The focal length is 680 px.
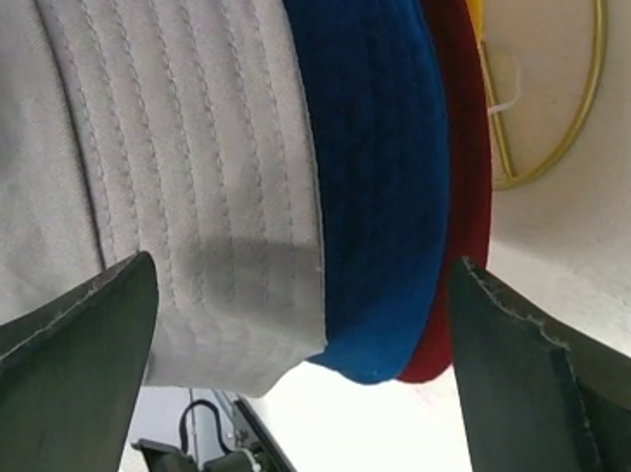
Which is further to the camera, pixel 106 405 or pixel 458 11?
pixel 458 11

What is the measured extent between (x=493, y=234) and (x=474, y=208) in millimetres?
166

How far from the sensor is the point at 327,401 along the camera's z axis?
55.0 cm

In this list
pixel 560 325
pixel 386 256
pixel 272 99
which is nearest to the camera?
pixel 560 325

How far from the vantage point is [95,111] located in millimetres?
147

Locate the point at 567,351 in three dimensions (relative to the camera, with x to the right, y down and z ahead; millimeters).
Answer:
(35, 16, 94)

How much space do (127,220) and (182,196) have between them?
0.01 m

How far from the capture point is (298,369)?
59.9 cm

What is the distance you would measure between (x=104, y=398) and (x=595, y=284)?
0.711 feet

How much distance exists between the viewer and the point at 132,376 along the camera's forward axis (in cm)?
13.5

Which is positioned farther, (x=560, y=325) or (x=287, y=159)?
(x=287, y=159)

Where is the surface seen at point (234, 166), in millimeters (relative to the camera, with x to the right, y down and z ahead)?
(-18, -16, 153)

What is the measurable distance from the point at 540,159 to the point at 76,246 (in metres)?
0.21

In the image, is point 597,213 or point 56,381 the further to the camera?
point 597,213

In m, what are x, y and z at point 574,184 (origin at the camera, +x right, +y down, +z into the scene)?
(0.106, -0.021, 0.274)

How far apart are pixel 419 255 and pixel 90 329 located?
89 millimetres

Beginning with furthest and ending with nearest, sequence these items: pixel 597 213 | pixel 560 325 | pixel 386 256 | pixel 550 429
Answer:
pixel 597 213, pixel 386 256, pixel 560 325, pixel 550 429

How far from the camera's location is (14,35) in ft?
0.47

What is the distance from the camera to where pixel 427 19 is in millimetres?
157

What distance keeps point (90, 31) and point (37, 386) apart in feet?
0.28

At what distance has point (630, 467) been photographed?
66 mm

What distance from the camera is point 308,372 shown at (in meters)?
0.58

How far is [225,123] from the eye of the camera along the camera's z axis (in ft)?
0.49
